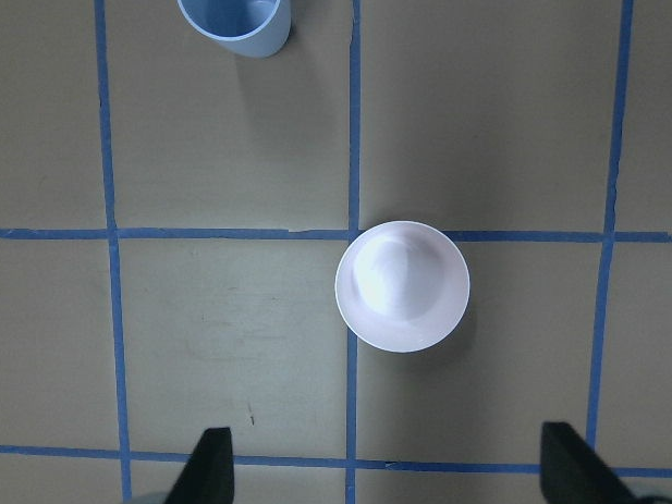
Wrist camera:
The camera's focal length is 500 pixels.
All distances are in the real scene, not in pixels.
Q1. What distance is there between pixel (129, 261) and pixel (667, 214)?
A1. roughly 517 millimeters

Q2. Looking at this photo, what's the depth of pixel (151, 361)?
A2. roughly 519 millimeters

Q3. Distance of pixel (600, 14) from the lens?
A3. roughly 445 millimeters

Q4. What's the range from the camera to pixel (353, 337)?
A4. roughly 501 millimeters

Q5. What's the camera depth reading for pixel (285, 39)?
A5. roughly 453 millimeters

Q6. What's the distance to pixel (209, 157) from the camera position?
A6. roughly 487 millimeters

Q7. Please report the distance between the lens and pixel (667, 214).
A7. roughly 464 millimeters

